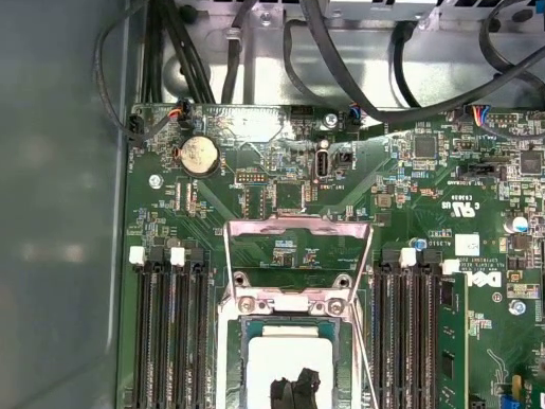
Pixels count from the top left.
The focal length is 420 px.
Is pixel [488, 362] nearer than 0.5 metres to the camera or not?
yes
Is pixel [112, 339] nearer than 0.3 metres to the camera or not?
yes
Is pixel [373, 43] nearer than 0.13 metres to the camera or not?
no
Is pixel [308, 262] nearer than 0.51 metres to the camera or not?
yes
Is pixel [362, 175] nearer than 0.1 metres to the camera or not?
no
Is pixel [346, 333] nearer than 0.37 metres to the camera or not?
yes
